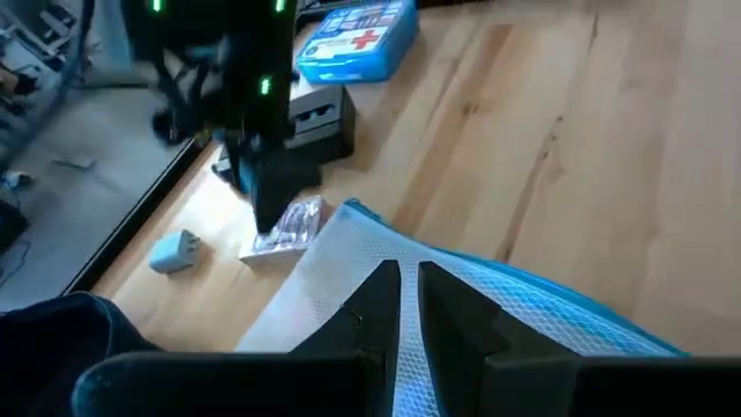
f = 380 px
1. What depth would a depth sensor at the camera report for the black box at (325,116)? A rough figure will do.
45cm
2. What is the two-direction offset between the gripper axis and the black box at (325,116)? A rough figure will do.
left: 7cm, then up: 1cm
